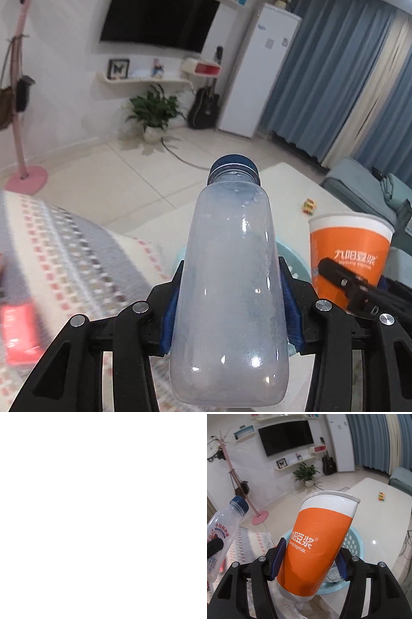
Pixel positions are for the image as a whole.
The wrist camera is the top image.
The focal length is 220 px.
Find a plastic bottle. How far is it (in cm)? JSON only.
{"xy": [229, 288], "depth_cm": 8.4}
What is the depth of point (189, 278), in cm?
9.1
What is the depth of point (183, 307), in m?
0.081
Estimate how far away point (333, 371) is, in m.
0.046
